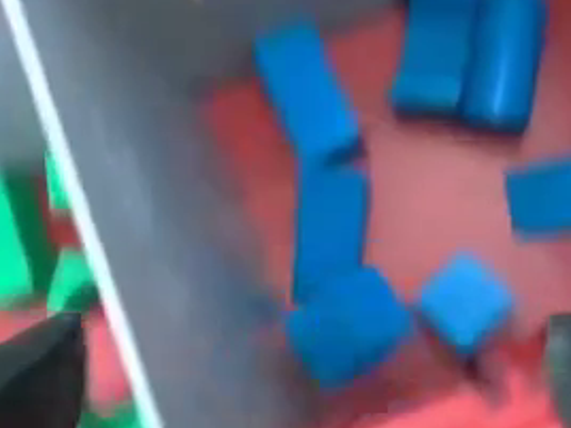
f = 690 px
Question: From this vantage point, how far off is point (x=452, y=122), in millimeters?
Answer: 324 mm

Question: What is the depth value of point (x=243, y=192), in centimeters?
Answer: 33.6 cm

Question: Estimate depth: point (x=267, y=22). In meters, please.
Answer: 0.307 m

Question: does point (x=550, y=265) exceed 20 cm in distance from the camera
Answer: Yes

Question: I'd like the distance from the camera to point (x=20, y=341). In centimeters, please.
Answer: 8.8 cm

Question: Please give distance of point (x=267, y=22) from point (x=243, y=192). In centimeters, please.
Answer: 8.1 cm

